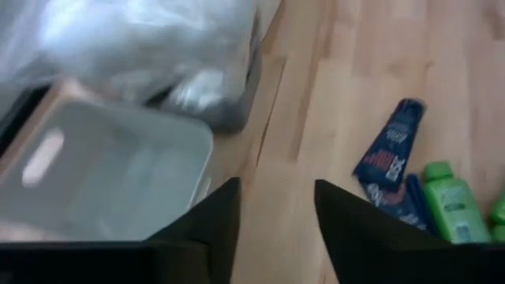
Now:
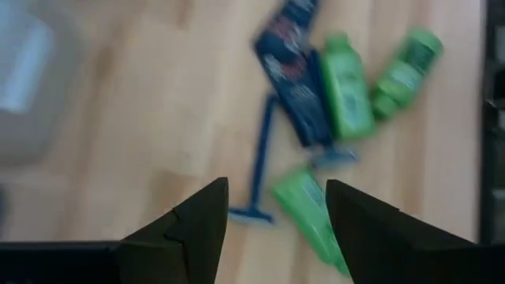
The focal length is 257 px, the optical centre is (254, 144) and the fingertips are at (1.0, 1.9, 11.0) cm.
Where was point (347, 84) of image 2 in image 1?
[457, 214]
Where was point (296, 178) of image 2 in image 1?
out of view
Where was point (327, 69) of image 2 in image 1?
[432, 196]
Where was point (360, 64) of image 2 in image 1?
[468, 192]
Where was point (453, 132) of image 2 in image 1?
out of view
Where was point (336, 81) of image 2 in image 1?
[443, 210]
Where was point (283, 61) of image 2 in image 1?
[384, 189]
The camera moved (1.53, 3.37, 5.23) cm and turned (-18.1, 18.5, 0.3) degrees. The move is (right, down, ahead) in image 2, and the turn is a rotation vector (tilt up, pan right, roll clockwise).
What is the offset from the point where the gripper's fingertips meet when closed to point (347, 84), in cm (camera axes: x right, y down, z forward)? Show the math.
In image 1: (457, 214)
Lens distortion: small
With the camera's turn undone = (457, 214) rotated by (18.1, -18.5, -0.3) degrees = (343, 125)
Disparity in y = 125 - 84 = 41 px
Pixels from centre = 125 - 144 = -19 px
Depth = (focal length × move down - pixels from centre × move ahead) / disparity = (257 × 3.37 - (-19) × 5.23) / 41 = (866.09 - (-99.37)) / 41 = 965.46 / 41 = 23.5 cm
Right of the camera = (x - centre x) × depth / focal length = (347 - 254) × 23.5 / 257 = 8.5 cm
Down from the camera = (y - centre y) × depth / focal length = (84 - 144) × 23.5 / 257 = -5.5 cm
Offset = (right, down, depth) - fingertips = (8.5, -5.5, 23.5) - (1.0, 1.9, 11.0) = (7.5, -7.4, 12.5) cm
Between the fingers? no
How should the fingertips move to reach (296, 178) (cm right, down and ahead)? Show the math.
In image 1: out of view, so can't triangulate
Estimated depth ≈ 20.9 cm
Right of the camera = (x - centre x) × depth / focal length = (296 - 254) × 20.9 / 257 = 3.4 cm
Down from the camera = (y - centre y) × depth / focal length = (178 - 144) × 20.9 / 257 = 2.8 cm
Offset = (right, down, depth) - fingertips = (3.4, 2.8, 20.9) - (1.0, 1.9, 11.0) = (2.4, 0.9, 9.9) cm
Between the fingers? no
